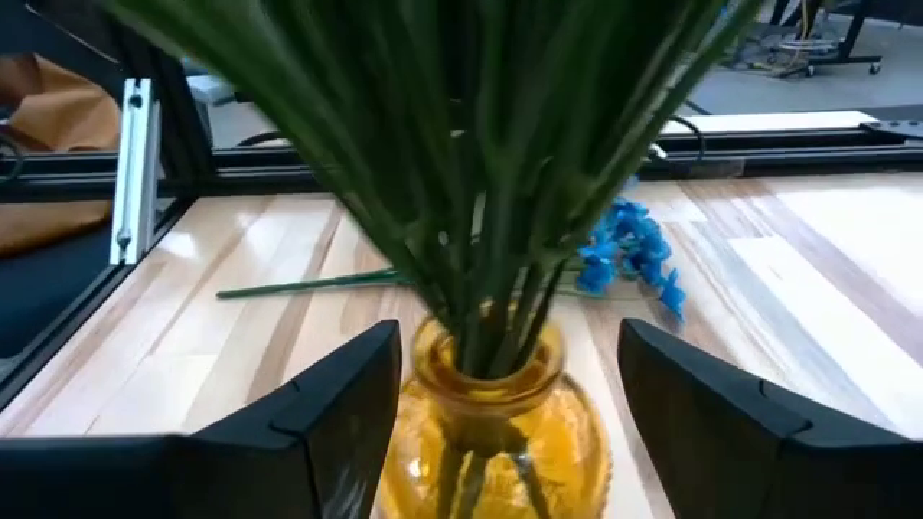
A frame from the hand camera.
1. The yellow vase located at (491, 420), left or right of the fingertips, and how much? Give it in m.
Just about 0.006 m to the left.
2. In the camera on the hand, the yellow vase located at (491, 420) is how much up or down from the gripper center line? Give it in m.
Nudge it 0.010 m down.
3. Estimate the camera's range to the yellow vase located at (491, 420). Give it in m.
Looks like 0.099 m.
